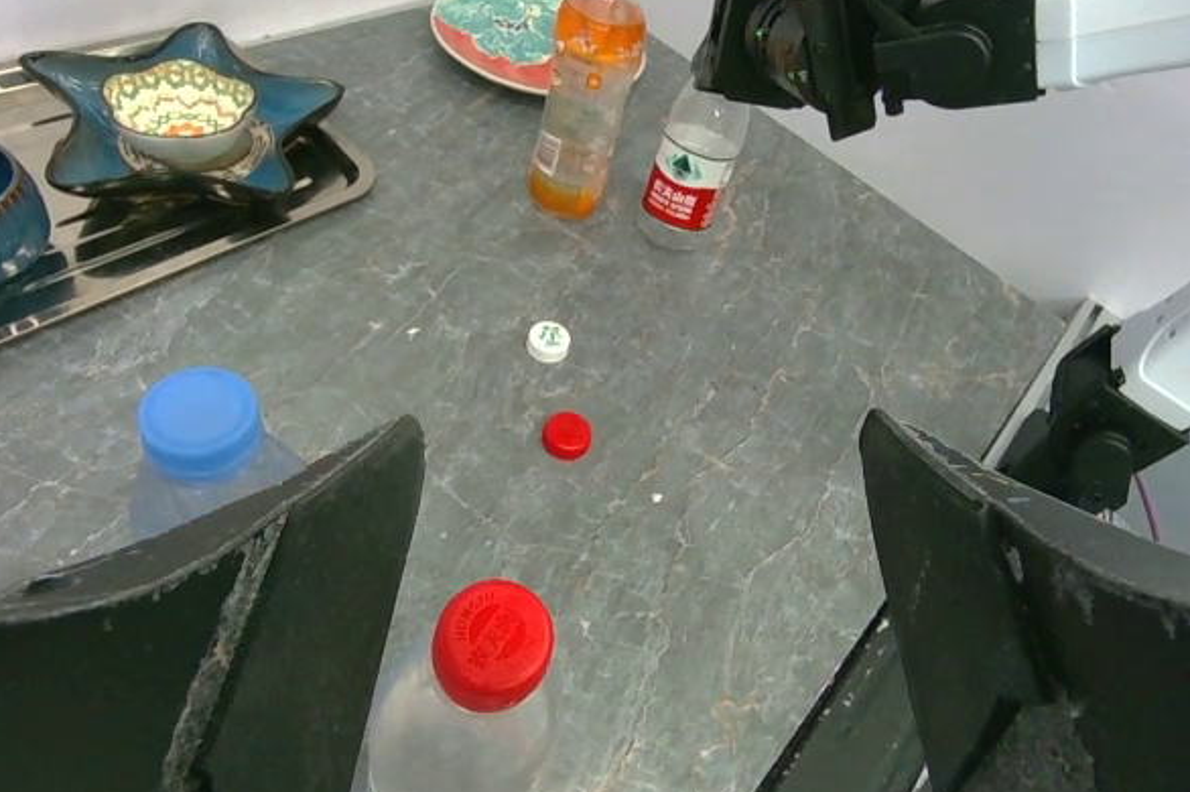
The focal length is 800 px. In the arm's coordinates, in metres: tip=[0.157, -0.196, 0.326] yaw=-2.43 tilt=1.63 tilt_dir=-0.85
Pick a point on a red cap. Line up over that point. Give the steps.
Red cap: at (492, 642)
Where the gripper would land: (559, 629)
Gap right in the image ≈ -0.018 m
Gap up in the image ≈ -0.006 m
Image right, in the arm's axes = (cos(yaw), sin(yaw)) = (cos(-2.43), sin(-2.43)) = (-0.757, -0.653)
Image up, in the arm's axes = (-sin(yaw), cos(yaw)) = (0.653, -0.757)
Move = gap right × image right + gap up × image up = -0.018 × (-0.757, -0.653) + (-0.006) × (0.653, -0.757) = (0.010, 0.016) m
Goal = tip + move = (0.157, -0.196) + (0.010, 0.016) = (0.167, -0.180) m
Distance to move = √(0.010² + 0.016²) = 0.019 m
Lined up to begin with (within 0.02 m)? 0.019 < 0.02, so yes
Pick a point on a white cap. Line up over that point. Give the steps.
White cap: at (547, 338)
Where the gripper would land: (559, 629)
Gap right in the image ≈ 0.005 m
Gap up in the image ≈ 0.300 m
Image right, in the arm's axes = (cos(yaw), sin(yaw)) = (cos(-2.43), sin(-2.43)) = (-0.757, -0.653)
Image up, in the arm's axes = (-sin(yaw), cos(yaw)) = (0.653, -0.757)
Move = gap right × image right + gap up × image up = 0.005 × (-0.757, -0.653) + 0.300 × (0.653, -0.757) = (0.192, -0.230) m
Goal = tip + move = (0.157, -0.196) + (0.192, -0.230) = (0.349, -0.426) m
Distance to move = √(0.192² + (-0.230)²) = 0.300 m
Lined up to begin with (within 0.02 m)? 0.300 ≥ 0.02, so no
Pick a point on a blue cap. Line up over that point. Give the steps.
Blue cap: at (200, 415)
Where the gripper would land: (559, 629)
Gap right in the image ≈ -0.112 m
Gap up in the image ≈ 0.054 m
Image right, in the arm's axes = (cos(yaw), sin(yaw)) = (cos(-2.43), sin(-2.43)) = (-0.757, -0.653)
Image up, in the arm's axes = (-sin(yaw), cos(yaw)) = (0.653, -0.757)
Move = gap right × image right + gap up × image up = -0.112 × (-0.757, -0.653) + 0.054 × (0.653, -0.757) = (0.120, 0.032) m
Goal = tip + move = (0.157, -0.196) + (0.120, 0.032) = (0.277, -0.164) m
Distance to move = √(0.120² + 0.032²) = 0.124 m
Lined up to begin with (within 0.02 m)? 0.124 ≥ 0.02, so no
